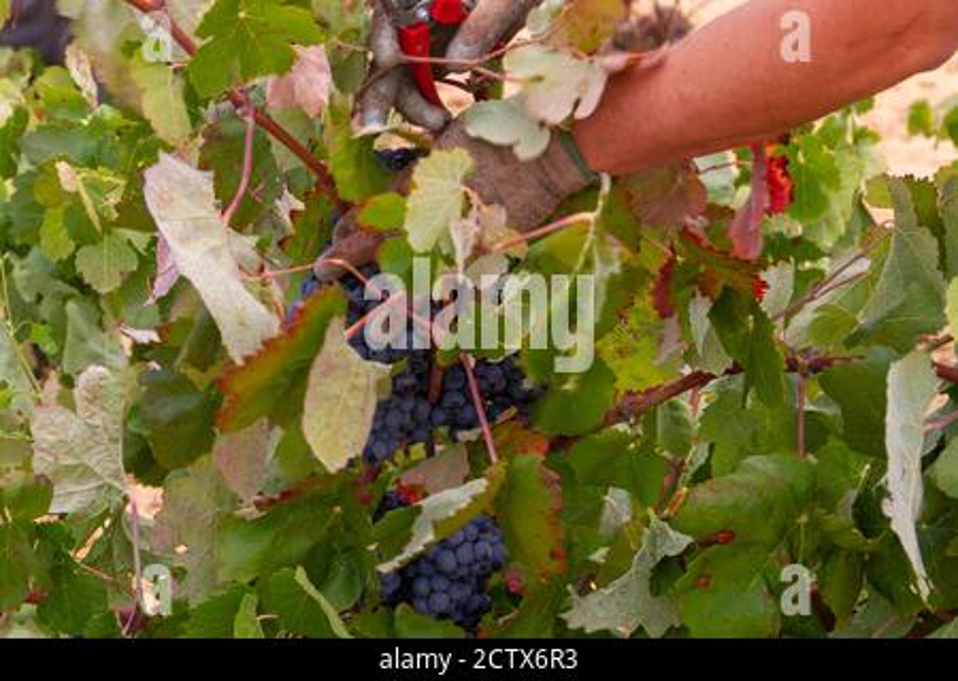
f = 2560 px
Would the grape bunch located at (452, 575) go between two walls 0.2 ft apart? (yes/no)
no
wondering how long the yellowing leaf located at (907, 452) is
approx. 0.5 ft
